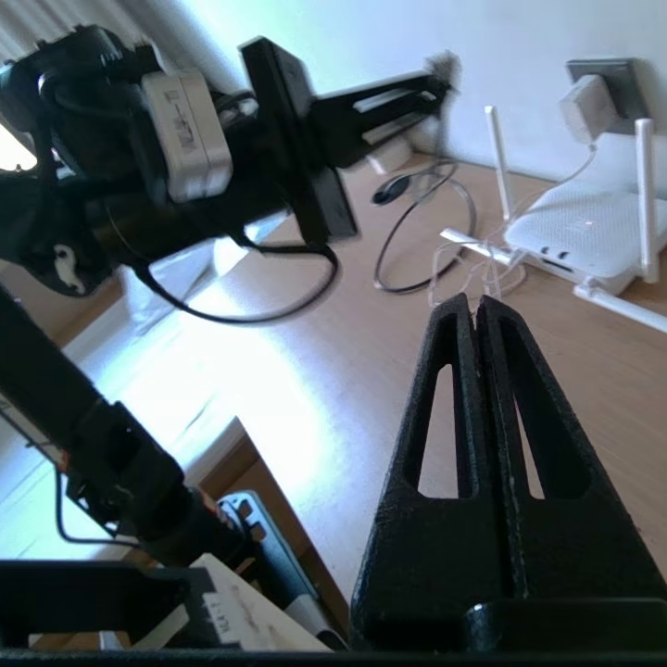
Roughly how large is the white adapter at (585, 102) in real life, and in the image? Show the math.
Real size: about 6.0 cm
Edge pixels: (577, 81), (599, 135)
Size in pixels = sqrt((599 - 577)^2 + (135 - 81)^2) = 58 px
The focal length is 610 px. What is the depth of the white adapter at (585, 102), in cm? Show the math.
Depth = focal length * real size / size in pixels = 610 * 6.0 / 58 = 63.1 cm
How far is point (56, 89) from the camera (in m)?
0.362
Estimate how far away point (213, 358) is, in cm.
106.1
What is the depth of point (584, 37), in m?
0.609
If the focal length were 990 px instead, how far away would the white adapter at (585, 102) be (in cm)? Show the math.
Depth = focal length * real size / size in pixels = 990 * 6.0 / 58 = 102.4 cm
